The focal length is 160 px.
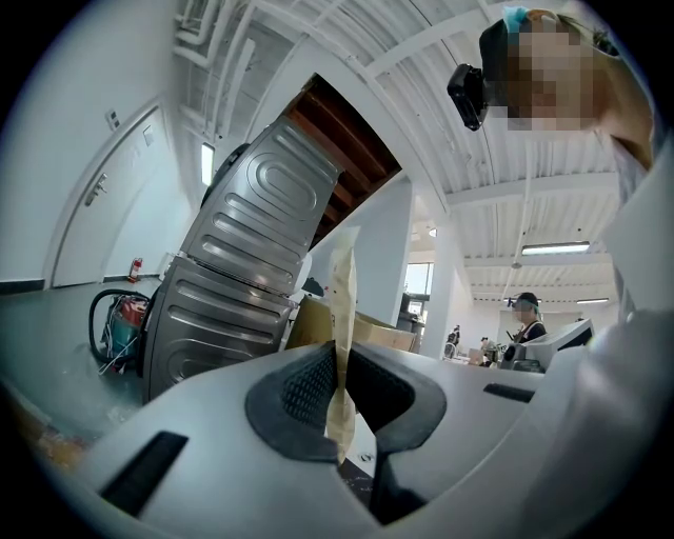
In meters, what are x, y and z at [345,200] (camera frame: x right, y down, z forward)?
(0.099, -0.799, 1.843)

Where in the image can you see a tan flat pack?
[344, 276]

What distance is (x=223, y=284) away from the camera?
50.5 cm

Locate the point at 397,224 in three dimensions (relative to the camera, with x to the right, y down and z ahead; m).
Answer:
(0.591, -0.411, 1.489)

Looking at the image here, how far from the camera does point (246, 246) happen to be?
56.4 cm

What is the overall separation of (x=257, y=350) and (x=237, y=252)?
0.408 m

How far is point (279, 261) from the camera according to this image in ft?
2.142

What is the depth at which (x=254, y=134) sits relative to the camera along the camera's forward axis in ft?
4.584

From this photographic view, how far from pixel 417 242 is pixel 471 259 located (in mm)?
1305

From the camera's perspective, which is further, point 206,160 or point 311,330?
point 206,160

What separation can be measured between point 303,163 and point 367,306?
46.27 inches

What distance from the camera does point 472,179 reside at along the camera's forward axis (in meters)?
1.412

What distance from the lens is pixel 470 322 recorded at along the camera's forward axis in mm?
4306

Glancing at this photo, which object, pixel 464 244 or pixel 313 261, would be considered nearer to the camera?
pixel 313 261

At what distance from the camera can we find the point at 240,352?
0.531 meters

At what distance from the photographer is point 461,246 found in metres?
2.711

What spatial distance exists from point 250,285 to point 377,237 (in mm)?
1342

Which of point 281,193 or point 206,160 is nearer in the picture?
point 281,193
